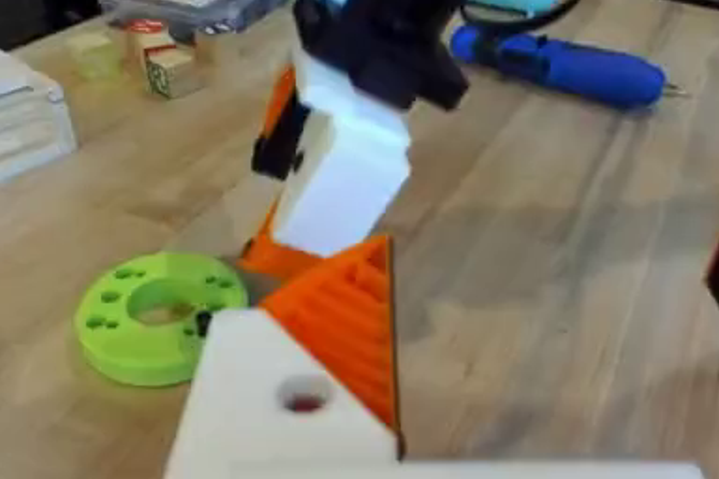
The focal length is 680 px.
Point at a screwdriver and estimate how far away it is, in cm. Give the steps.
Position in the image: (611, 77)
Opposite edges: (561, 89), (574, 43)
Apparent size = √((574 - 561)² + (89 - 43)²) = 48 px
Real size ≈ 4.3 cm
Depth = focal length × real size / apparent size = 680 × 4.3 / 48 = 60.9 cm
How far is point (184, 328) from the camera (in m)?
0.355
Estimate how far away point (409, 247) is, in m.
0.450
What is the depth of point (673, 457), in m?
0.334
